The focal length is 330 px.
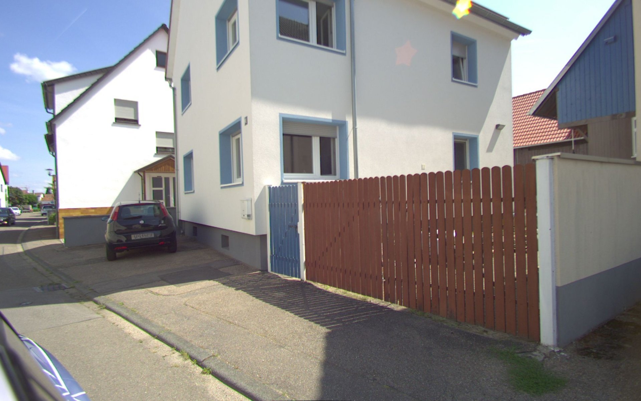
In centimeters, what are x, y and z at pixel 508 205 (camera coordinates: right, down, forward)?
(190, 6, 328)

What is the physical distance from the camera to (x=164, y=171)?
17131mm

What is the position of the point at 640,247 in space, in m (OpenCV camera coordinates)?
(3.81, 0.55, 3.90)

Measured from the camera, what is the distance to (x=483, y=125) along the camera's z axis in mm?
10288

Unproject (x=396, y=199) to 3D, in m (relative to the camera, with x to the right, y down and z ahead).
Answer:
(1.02, 0.00, 4.21)

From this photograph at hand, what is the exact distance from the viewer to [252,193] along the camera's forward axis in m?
6.44

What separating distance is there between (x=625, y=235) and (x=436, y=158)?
18.7ft

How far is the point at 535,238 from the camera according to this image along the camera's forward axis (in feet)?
10.1

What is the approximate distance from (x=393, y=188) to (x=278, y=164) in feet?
9.89

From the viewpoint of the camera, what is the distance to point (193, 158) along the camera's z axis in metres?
12.5

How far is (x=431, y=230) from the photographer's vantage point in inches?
152

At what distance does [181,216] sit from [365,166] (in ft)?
27.2

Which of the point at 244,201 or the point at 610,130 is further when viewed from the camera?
the point at 610,130

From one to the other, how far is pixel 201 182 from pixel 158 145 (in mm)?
9013

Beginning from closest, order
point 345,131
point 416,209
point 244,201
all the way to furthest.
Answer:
point 416,209, point 244,201, point 345,131

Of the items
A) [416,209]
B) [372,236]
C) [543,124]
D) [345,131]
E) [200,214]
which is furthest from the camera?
[543,124]

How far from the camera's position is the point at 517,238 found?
317cm

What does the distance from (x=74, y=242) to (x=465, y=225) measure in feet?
42.4

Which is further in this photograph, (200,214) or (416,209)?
(200,214)

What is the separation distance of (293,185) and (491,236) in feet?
11.1

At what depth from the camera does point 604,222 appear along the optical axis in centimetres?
336

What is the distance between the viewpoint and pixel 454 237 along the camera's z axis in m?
3.65
